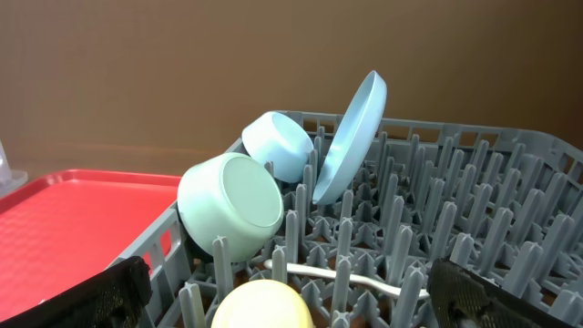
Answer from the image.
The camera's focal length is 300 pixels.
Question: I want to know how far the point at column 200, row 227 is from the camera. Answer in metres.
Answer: It's 0.27 metres away.

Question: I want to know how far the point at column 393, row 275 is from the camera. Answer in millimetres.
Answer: Depth: 296 millimetres.

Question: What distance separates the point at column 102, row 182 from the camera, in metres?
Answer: It's roughly 0.51 metres from the lens.

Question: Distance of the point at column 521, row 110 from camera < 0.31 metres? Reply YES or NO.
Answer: NO

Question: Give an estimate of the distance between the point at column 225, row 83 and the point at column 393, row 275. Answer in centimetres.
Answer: Straight line: 45 centimetres.

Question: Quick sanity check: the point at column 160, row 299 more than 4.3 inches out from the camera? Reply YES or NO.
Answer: YES

